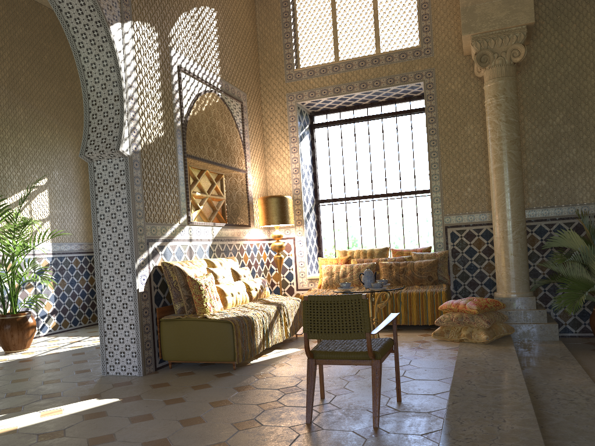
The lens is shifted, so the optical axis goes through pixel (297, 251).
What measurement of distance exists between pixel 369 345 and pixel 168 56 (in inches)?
240

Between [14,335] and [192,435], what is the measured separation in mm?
6785

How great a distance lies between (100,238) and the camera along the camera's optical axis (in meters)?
7.41

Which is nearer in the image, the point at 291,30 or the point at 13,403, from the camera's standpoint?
the point at 13,403

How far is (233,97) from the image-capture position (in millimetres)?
10510

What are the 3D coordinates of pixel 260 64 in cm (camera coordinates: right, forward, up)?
(-87, 1191, 435)

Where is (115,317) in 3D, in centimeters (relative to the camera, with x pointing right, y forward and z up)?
(-260, 735, -94)

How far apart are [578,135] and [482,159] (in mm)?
1749

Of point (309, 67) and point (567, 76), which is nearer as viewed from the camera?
point (567, 76)

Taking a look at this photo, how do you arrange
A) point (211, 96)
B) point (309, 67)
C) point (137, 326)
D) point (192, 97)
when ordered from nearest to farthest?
point (137, 326) < point (192, 97) < point (211, 96) < point (309, 67)

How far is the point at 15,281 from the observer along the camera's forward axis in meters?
11.3

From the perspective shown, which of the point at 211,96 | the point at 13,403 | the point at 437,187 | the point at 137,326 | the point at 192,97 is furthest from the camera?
the point at 437,187

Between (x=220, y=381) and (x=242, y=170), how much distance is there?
5270mm

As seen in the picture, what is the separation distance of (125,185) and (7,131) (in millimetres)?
6000

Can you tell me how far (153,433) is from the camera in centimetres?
485

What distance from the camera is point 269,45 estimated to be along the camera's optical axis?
11834 mm

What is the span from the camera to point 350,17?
1148 cm

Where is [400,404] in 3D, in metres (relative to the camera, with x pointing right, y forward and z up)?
(1.05, 5.25, -1.56)

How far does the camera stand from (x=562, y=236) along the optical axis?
29.2 feet

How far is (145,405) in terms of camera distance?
19.0 ft

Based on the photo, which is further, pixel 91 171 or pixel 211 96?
pixel 211 96

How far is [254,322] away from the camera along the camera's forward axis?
7.72 metres

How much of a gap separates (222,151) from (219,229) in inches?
61.4
